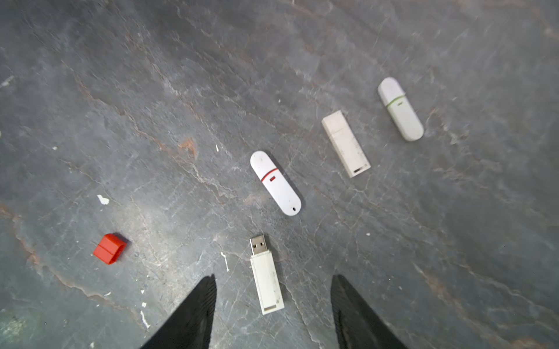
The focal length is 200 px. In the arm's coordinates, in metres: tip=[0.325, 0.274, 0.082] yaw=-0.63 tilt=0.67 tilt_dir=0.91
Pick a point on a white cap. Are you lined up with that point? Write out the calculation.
White cap: pixel (391, 91)
Spot straight below the gripper: (272, 258)
Offset right in the picture: about 0.109 m
Offset up in the picture: about 0.139 m
Picture right, in the arm's axes = (cos(yaw), sin(yaw)) = (cos(-0.63), sin(-0.63)) = (0.808, -0.589)
Picture up, in the arm's axes = (-sin(yaw), cos(yaw)) = (0.589, 0.808)
Move = offset right * picture right + offset up * picture up = 0.109 * (0.808, -0.589) + 0.139 * (0.589, 0.808) = (0.170, 0.048) m
New position = tip + move = (0.325, 0.274) + (0.170, 0.048) = (0.495, 0.322) m
Distance to move = sqrt(0.170^2 + 0.048^2) = 0.177 m
Lined up (within 0.02 m)? 0.177 >= 0.02, so no
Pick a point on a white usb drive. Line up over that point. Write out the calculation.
White usb drive: pixel (266, 281)
Spot straight below the gripper: (272, 258)
Offset right in the picture: about -0.005 m
Offset up in the picture: about -0.016 m
Picture right, in the arm's axes = (cos(yaw), sin(yaw)) = (cos(-0.63), sin(-0.63)) = (0.808, -0.589)
Picture up, in the arm's axes = (-sin(yaw), cos(yaw)) = (0.589, 0.808)
Move = offset right * picture right + offset up * picture up = -0.005 * (0.808, -0.589) + (-0.016) * (0.589, 0.808) = (-0.013, -0.010) m
New position = tip + move = (0.325, 0.274) + (-0.013, -0.010) = (0.312, 0.264) m
Distance to move = sqrt((-0.013)^2 + (-0.010)^2) = 0.016 m
Lined up before the move (within 0.02 m)? 0.016 < 0.02, so yes
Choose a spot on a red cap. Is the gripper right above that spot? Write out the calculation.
Red cap: pixel (109, 249)
Spot straight below the gripper: (272, 258)
Offset right in the picture: about -0.130 m
Offset up in the picture: about 0.005 m
Picture right, in the arm's axes = (cos(yaw), sin(yaw)) = (cos(-0.63), sin(-0.63)) = (0.808, -0.589)
Picture up, in the arm's axes = (-sin(yaw), cos(yaw)) = (0.589, 0.808)
Move = offset right * picture right + offset up * picture up = -0.130 * (0.808, -0.589) + 0.005 * (0.589, 0.808) = (-0.102, 0.081) m
New position = tip + move = (0.325, 0.274) + (-0.102, 0.081) = (0.223, 0.355) m
Distance to move = sqrt((-0.102)^2 + 0.081^2) = 0.130 m
Lined up (within 0.02 m)? 0.130 >= 0.02, so no
